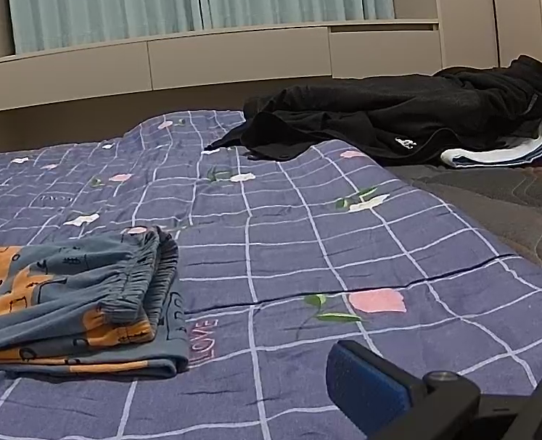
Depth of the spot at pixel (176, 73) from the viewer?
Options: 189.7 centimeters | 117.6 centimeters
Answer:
189.7 centimeters
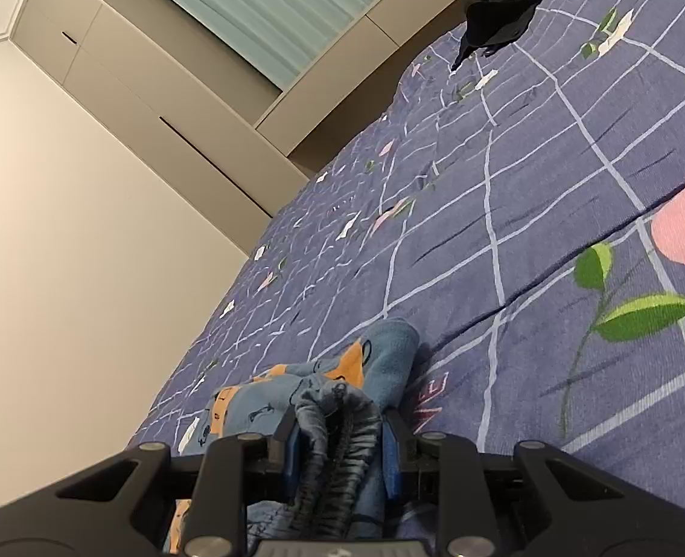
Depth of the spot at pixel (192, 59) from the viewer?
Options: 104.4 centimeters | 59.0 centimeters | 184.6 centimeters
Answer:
184.6 centimeters
